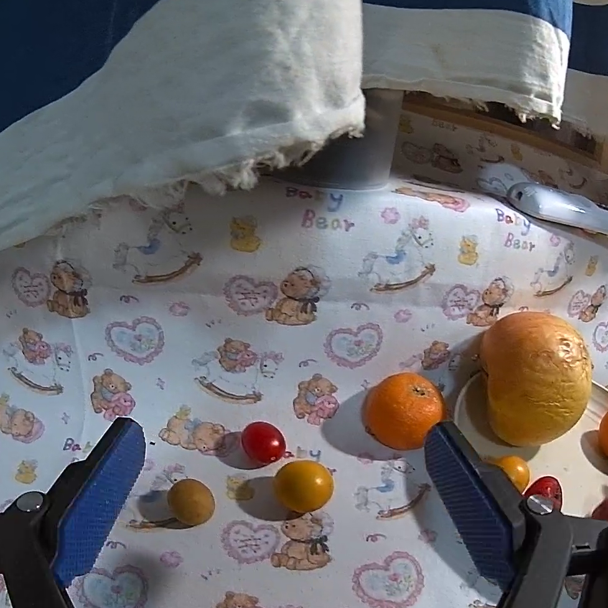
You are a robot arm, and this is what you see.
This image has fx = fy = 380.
Q: distance between the cream plate at (587, 467) and the big yellow grapefruit at (537, 378)?
a) 7 in
b) 1 in
c) 4 in
d) 2 in
=> c) 4 in
At what distance from the camera does the yellow tomato at (304, 485) appear?
a) 7 in
b) 3 in
=> a) 7 in
Determine the physical width of the red tomato at (264, 440).
=> 1 in
